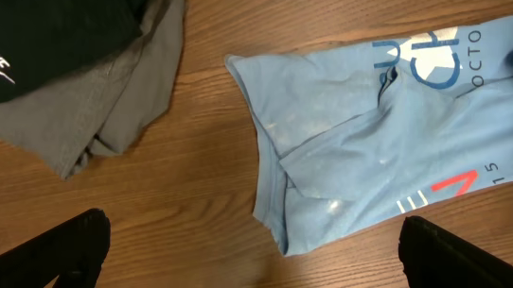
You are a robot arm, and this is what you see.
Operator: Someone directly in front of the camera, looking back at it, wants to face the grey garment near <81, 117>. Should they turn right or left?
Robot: Right.
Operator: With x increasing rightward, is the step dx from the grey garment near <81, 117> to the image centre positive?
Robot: Yes.
